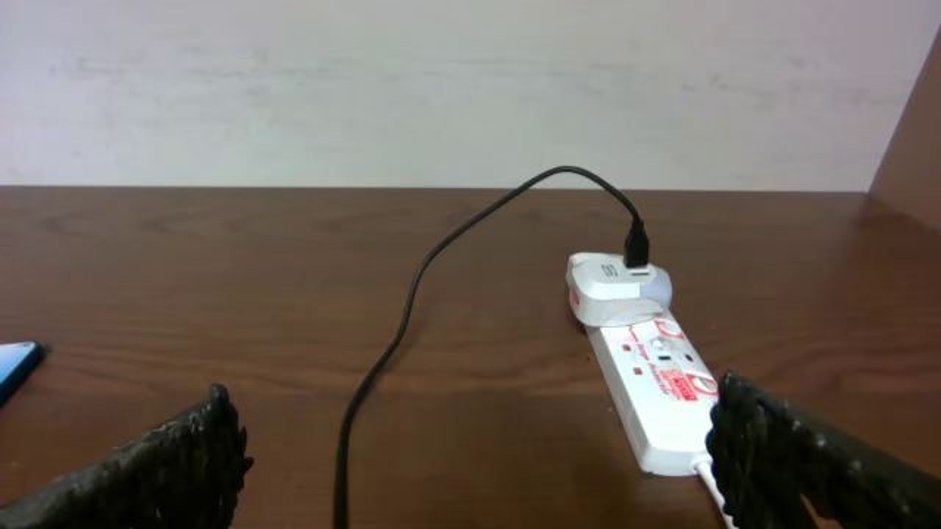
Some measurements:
How far past the fingertips, in the pointing direction, is the phone?
A: 20 cm B: 42 cm
A
Relative to the gripper, how far over to the left or right is the phone?
A: left by 31 cm B: right by 31 cm
A
